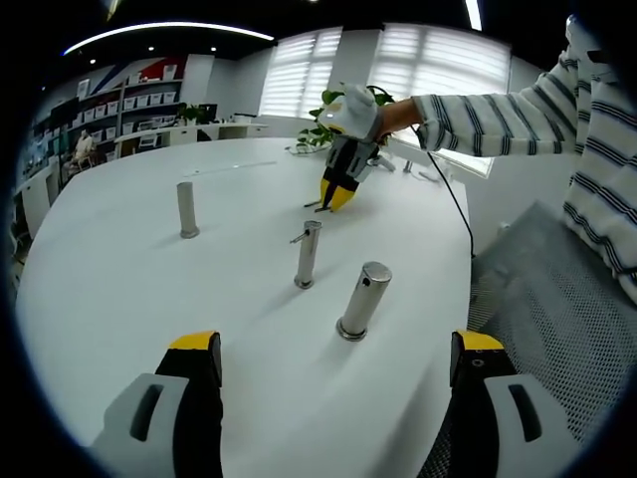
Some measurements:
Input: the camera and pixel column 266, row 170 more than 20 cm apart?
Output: Yes
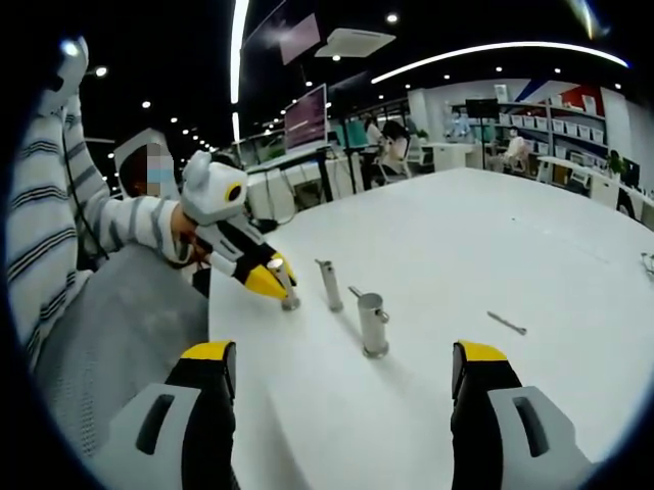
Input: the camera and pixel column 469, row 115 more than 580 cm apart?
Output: No
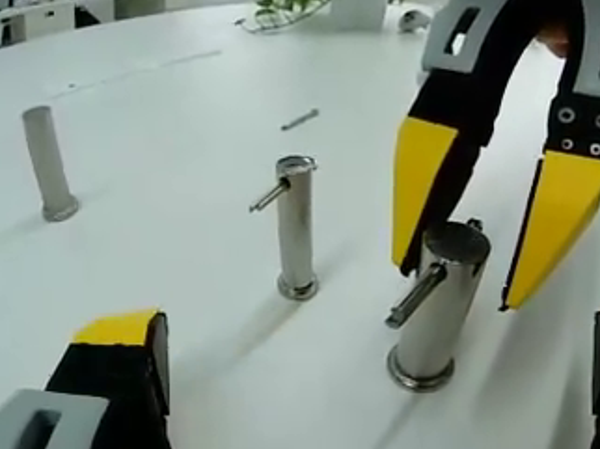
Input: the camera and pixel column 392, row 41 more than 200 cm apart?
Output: No
